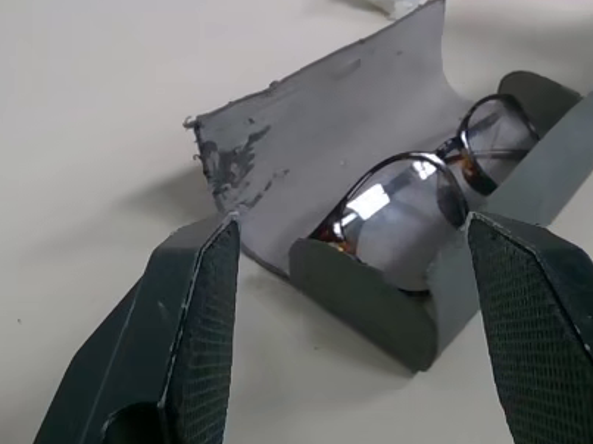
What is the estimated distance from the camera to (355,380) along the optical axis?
6.98 inches

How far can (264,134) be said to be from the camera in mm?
210

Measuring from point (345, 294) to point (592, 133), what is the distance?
0.415 feet

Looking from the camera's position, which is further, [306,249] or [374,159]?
[374,159]

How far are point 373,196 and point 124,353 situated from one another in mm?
155

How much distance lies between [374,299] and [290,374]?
34 mm

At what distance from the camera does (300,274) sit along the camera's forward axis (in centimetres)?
19.5

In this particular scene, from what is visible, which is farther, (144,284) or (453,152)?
(453,152)

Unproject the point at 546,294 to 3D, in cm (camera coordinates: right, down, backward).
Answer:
(3.1, 0.9, -7.3)

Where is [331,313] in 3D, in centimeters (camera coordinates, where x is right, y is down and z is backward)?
(1.2, 3.0, -19.5)

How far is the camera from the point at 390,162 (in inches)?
8.47

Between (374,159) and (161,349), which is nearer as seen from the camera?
(161,349)

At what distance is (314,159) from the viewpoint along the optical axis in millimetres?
230

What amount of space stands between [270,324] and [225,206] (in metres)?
0.045

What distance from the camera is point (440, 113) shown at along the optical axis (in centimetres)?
27.6

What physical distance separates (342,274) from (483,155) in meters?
0.086

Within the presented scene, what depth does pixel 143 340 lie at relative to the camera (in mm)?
67

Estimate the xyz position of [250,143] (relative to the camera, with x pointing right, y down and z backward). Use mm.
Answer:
(-16, -28, -207)

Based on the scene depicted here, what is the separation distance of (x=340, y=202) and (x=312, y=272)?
3.0 centimetres

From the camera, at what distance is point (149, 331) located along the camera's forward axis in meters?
0.068

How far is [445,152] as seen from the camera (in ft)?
0.724

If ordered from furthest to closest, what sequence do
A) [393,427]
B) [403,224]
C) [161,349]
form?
[403,224]
[393,427]
[161,349]

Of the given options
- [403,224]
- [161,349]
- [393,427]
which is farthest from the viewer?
[403,224]
